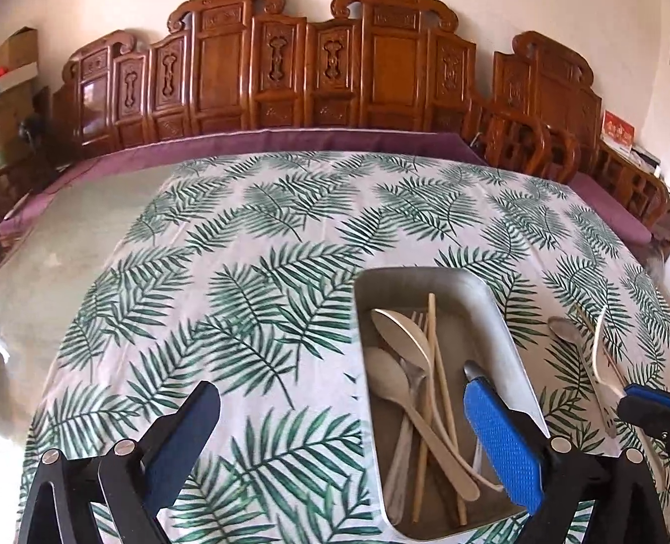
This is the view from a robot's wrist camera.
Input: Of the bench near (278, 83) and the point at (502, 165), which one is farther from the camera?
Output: The bench near (278, 83).
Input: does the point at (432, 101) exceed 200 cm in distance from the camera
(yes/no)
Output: No.
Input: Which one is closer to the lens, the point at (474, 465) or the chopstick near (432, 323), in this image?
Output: The point at (474, 465).
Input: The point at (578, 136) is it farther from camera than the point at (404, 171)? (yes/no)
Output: Yes.
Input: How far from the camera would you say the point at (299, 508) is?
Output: Approximately 16.0 cm.
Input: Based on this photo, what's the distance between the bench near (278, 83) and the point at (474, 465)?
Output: Approximately 130.0 cm.
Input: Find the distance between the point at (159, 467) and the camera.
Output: Approximately 6.1 cm.
